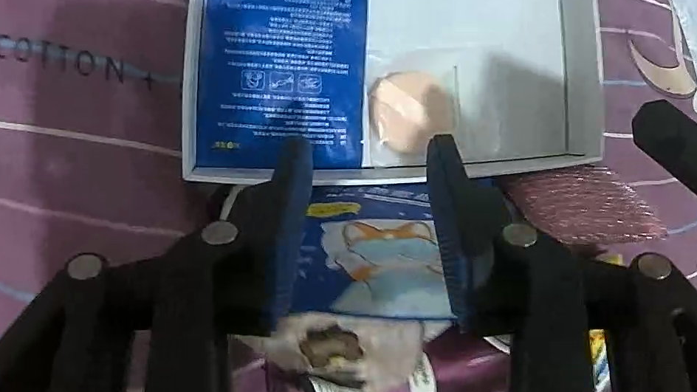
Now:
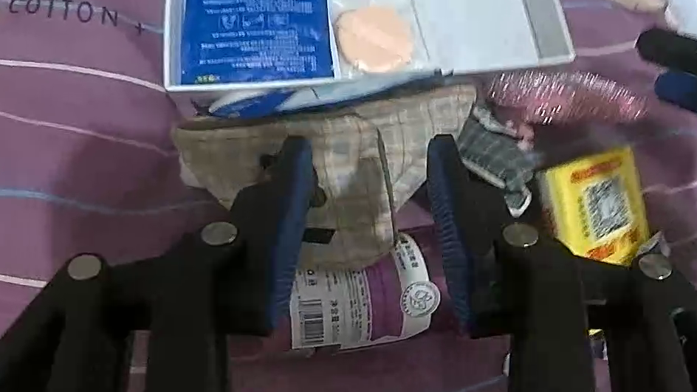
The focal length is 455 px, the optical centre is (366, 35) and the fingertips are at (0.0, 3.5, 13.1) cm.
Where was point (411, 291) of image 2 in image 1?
out of view
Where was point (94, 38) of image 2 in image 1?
[97, 100]
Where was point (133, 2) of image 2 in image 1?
[143, 50]
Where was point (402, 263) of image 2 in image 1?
[416, 384]
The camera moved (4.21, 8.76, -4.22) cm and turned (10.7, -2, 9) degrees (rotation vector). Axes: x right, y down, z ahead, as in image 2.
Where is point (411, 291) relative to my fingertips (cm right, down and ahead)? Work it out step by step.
Match in image 1: out of view, so can't triangulate
Depth by eye ≈ 16.6 cm
Right of the camera ≈ 1.9 cm
Down from the camera ≈ 10.6 cm
Offset = (right, down, depth) - fingertips = (1.9, 10.6, 16.6) - (0.0, 3.5, 13.1) = (1.9, 7.1, 3.5) cm
Would the fingertips close on that exact spot? no
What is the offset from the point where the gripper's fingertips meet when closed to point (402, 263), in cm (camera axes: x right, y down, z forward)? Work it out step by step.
Match in image 1: (416, 384)
Lens distortion: too large to triangulate
Depth by eye ≈ 17.5 cm
Right of the camera ≈ 1.6 cm
Down from the camera ≈ 9.7 cm
Offset = (right, down, depth) - fingertips = (1.6, 9.7, 17.5) - (0.0, 3.5, 13.1) = (1.6, 6.2, 4.4) cm
Would the fingertips close on that exact spot? no
